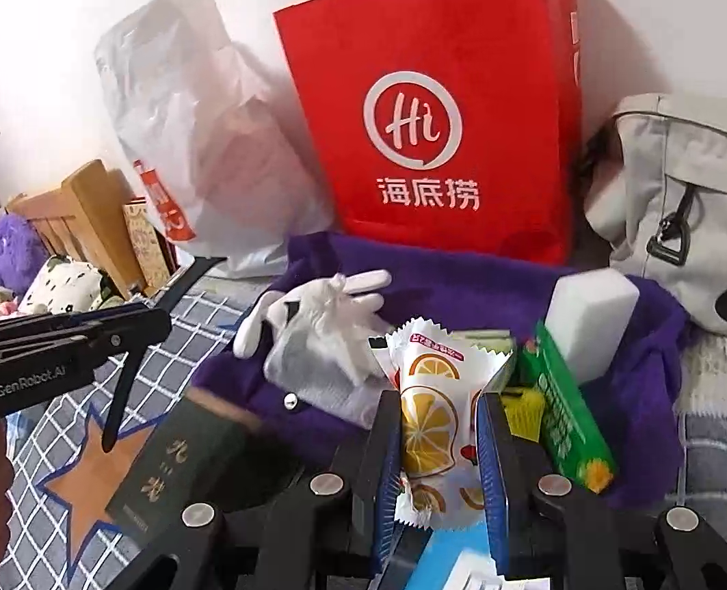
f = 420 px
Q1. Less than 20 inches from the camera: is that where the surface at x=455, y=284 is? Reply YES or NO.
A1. YES

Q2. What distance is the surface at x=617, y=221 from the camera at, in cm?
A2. 28.7 centimeters.

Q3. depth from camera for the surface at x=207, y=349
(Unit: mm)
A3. It's 414 millimeters away.

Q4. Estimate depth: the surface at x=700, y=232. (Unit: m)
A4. Its depth is about 0.226 meters.

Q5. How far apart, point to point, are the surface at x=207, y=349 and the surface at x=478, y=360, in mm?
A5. Straight line: 351 millimeters.

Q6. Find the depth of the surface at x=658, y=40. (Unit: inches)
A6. Its depth is about 9.8 inches.

